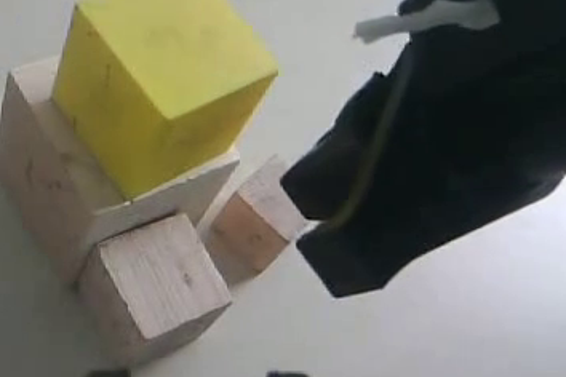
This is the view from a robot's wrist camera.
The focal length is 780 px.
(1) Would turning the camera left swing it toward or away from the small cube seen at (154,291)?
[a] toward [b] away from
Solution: a
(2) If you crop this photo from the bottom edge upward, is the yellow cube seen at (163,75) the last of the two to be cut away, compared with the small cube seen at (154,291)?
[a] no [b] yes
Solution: b
